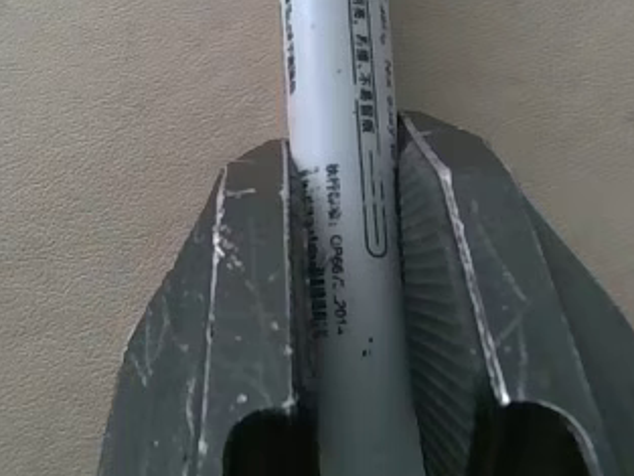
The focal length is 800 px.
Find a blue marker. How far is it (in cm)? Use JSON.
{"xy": [341, 138], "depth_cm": 9.1}
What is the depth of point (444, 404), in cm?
6.9
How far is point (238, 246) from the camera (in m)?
0.073
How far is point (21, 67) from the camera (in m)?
0.115
